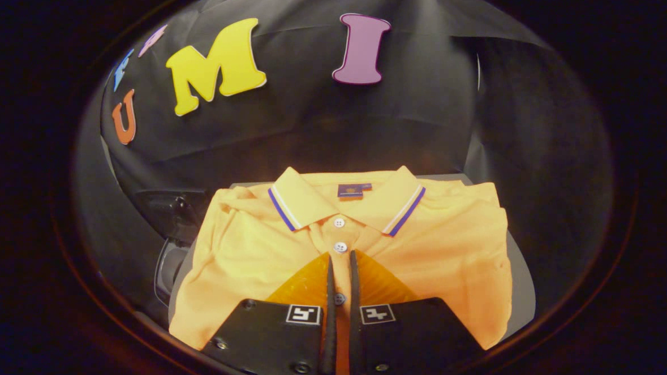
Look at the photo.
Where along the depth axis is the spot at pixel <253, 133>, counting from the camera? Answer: about 51.3 centimeters
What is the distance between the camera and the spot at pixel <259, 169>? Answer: about 60.1 centimeters
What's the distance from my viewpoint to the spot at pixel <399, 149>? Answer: about 55.2 centimeters
